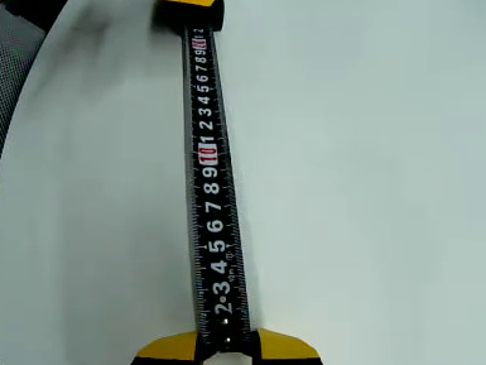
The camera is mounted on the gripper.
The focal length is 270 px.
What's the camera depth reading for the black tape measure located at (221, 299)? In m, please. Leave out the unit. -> 0.109
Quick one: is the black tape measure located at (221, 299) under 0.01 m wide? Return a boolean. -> False
